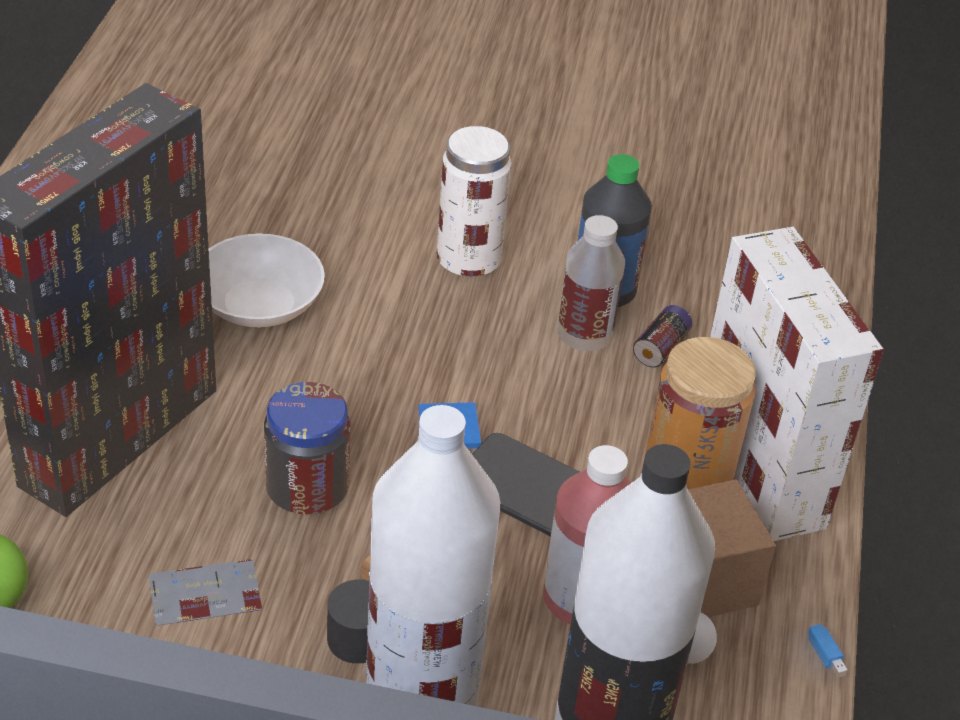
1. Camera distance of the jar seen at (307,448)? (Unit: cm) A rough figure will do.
139 centimetres
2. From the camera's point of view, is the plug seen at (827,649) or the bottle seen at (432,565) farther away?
the plug
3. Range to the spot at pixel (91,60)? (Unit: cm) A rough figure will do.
192 centimetres
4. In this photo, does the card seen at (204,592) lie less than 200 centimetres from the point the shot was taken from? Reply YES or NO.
YES
